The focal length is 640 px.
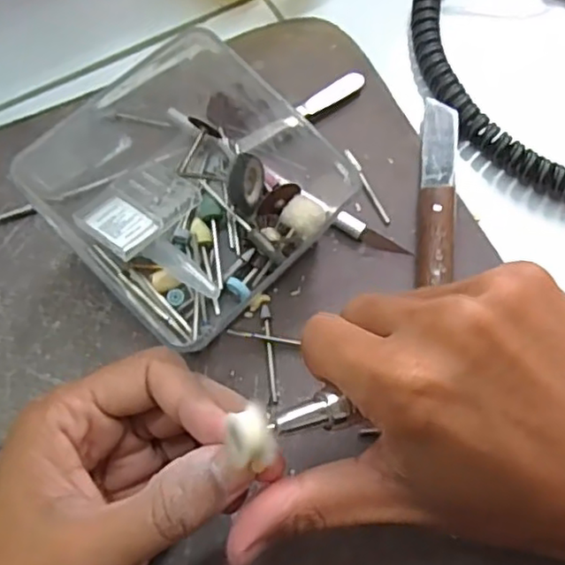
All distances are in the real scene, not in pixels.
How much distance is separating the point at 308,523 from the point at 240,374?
8.7 cm

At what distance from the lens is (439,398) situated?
0.181m

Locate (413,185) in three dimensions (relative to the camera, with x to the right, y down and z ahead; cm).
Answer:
(6.3, -4.7, 30.5)

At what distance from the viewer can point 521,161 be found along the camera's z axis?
29.9 cm

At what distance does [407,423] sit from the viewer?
184mm

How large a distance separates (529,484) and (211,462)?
0.312 feet

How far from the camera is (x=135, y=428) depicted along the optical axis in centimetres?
23.6

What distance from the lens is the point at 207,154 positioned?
0.295 m

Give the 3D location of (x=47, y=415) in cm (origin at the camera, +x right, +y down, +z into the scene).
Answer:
(-7.7, 4.3, 21.8)

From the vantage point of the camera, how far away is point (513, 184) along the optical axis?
0.308 m

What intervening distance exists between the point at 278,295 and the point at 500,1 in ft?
0.701

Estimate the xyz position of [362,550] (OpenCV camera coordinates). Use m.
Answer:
(0.031, 0.102, 0.252)

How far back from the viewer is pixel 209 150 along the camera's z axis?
295 mm

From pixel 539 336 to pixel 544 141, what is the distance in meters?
0.172

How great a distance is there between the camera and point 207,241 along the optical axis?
282 mm

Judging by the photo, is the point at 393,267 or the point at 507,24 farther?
the point at 507,24

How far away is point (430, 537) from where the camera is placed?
0.252m

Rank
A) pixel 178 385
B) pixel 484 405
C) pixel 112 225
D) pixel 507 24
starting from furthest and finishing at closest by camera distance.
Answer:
pixel 507 24 > pixel 112 225 > pixel 178 385 > pixel 484 405

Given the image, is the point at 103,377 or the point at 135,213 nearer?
the point at 103,377

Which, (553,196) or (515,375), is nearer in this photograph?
(515,375)

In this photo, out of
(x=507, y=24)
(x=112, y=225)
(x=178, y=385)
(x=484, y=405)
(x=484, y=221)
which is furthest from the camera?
(x=507, y=24)

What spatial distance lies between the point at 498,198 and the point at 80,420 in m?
0.210

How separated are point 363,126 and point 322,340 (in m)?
0.148
